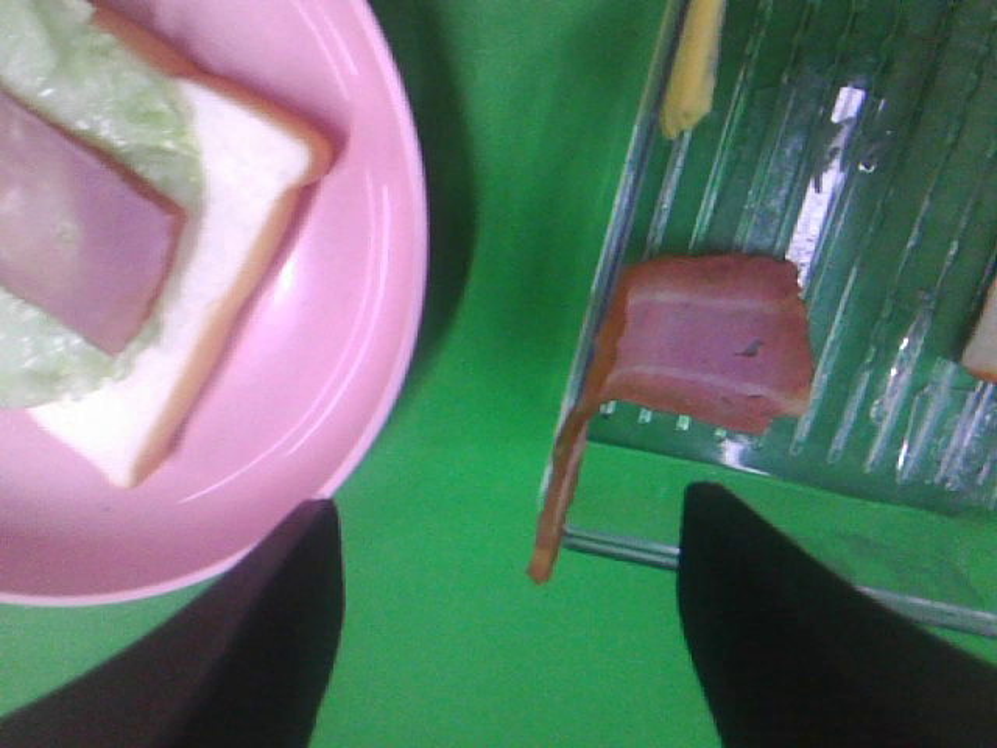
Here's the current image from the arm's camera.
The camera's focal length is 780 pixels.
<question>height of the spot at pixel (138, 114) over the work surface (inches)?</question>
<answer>1.3 in</answer>
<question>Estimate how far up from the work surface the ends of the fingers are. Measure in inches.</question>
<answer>4.3 in</answer>
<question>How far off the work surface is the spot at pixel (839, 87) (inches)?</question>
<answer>0.0 in</answer>
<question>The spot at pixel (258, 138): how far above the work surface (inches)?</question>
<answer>1.2 in</answer>
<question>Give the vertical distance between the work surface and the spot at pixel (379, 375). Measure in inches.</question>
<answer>1.0 in</answer>
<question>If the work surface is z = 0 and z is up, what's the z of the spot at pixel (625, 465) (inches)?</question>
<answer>0.0 in</answer>
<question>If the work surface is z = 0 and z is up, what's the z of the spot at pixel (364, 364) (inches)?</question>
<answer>0.7 in</answer>
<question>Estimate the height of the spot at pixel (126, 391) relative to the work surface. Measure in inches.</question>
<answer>1.1 in</answer>
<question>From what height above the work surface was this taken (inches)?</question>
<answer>8.5 in</answer>
